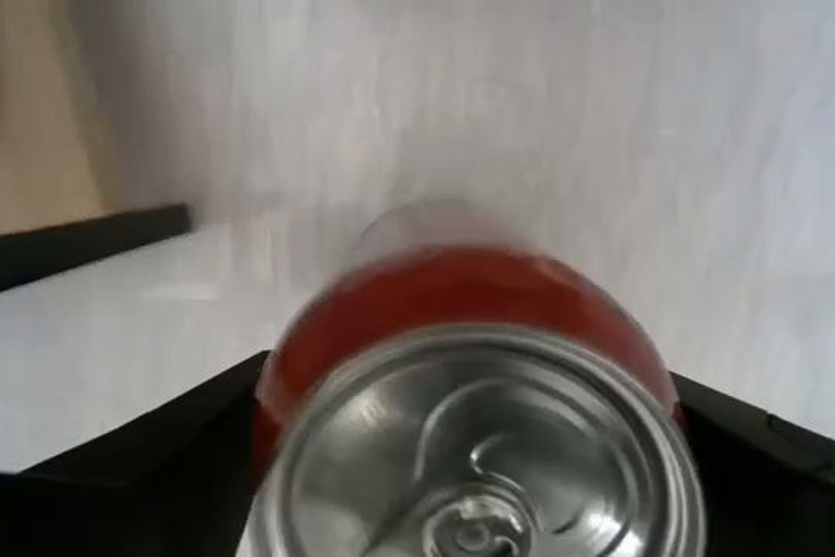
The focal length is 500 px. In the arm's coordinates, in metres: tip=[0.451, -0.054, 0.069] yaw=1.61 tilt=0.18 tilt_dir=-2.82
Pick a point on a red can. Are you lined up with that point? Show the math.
Red can: at (443, 269)
Spot straight below the gripper: (433, 371)
Error right in the picture: about 0.000 m
Error up in the picture: about 0.027 m
Picture right, in the arm's axes = (cos(yaw), sin(yaw)) = (cos(1.61), sin(1.61)) = (-0.039, 0.999)
Picture up, in the arm's axes = (-sin(yaw), cos(yaw)) = (-0.999, -0.039)
Move = error right * picture right + error up * picture up = 0.000 * (-0.039, 0.999) + 0.027 * (-0.999, -0.039) = (-0.027, -0.001) m
Goal = tip + move = (0.451, -0.054) + (-0.027, -0.001) = (0.424, -0.055) m
Distance to move = sqrt((-0.027)^2 + (-0.001)^2) = 0.027 m
Lined up (within 0.02 m)? 0.027 >= 0.02, so no
